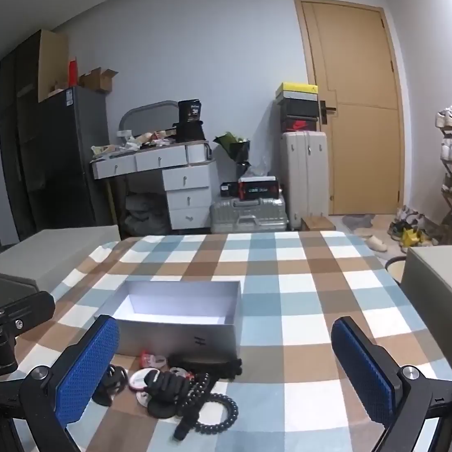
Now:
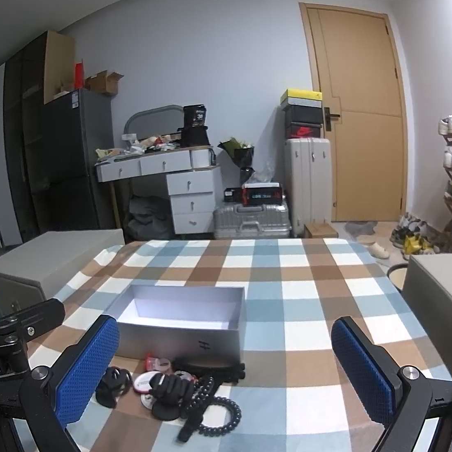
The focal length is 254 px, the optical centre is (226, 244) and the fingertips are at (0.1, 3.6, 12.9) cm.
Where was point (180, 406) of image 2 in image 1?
[175, 403]
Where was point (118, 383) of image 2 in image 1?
[113, 381]
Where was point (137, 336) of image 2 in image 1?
[133, 333]
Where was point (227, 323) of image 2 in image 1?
[224, 318]
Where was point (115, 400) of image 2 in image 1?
[110, 398]
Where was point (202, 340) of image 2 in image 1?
[198, 335]
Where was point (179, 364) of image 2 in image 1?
[175, 360]
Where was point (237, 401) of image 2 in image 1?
[234, 398]
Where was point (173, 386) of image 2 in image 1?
[168, 383]
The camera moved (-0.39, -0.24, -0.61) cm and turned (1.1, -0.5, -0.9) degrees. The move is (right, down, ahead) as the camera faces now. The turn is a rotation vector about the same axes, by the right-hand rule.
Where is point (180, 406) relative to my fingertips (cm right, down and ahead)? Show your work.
Match in image 1: (175, 403)
Lens distortion: too large to triangulate
Estimated depth: about 21.9 cm
Right of the camera: about -4.8 cm
Down from the camera: about 16.6 cm
Offset = (right, down, depth) - fingertips = (-4.8, 16.6, 21.9) - (0.1, 3.6, 12.9) = (-4.9, 13.0, 9.0) cm
Would closing now pinch that exact spot? no
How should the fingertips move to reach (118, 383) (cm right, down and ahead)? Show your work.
Match in image 1: (113, 381)
Lens distortion: too large to triangulate
Estimated depth: about 24.1 cm
Right of the camera: about -12.4 cm
Down from the camera: about 16.0 cm
Offset = (right, down, depth) - fingertips = (-12.4, 16.0, 24.1) - (0.1, 3.6, 12.9) = (-12.5, 12.4, 11.2) cm
Would closing now pinch that exact spot? no
